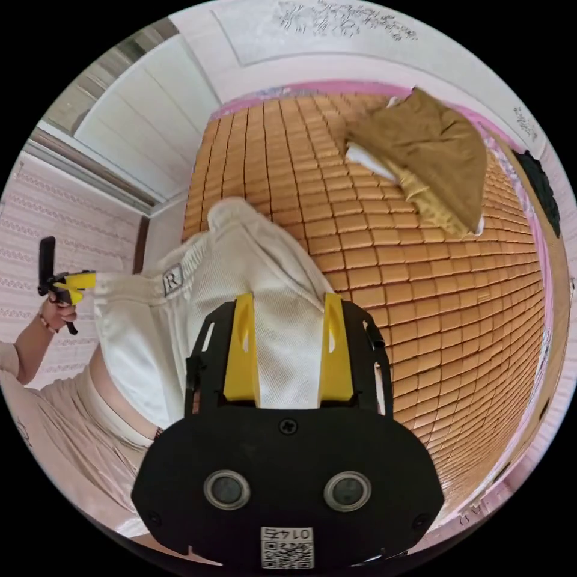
### Tell me the distance from the viewpoint to the spot at pixel x=315, y=208.
about 229 millimeters

### Tell me the distance from the viewpoint to the spot at pixel x=253, y=186.
about 251 millimeters

### Tell me the distance from the viewpoint to the spot at pixel x=274, y=194.
about 242 millimeters

### Tell me the distance from the viewpoint to the spot at pixel x=357, y=223.
about 217 millimeters

### Tell me the distance from the viewpoint to the spot at pixel x=301, y=207.
about 234 millimeters

### Tell me the distance from the viewpoint to the spot at pixel x=422, y=198.
about 183 millimeters

